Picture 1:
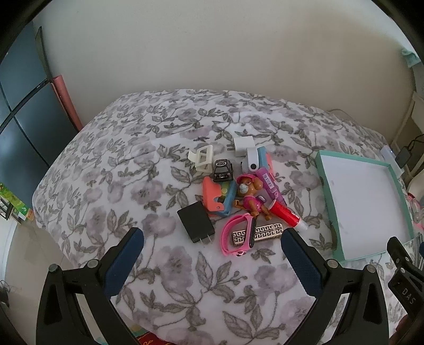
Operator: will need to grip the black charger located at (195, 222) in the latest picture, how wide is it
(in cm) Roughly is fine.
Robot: 4
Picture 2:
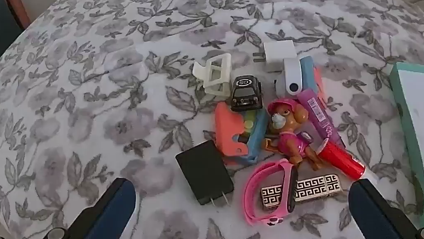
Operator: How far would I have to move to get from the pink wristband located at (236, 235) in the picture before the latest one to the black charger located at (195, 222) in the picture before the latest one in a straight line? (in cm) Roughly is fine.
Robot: 6
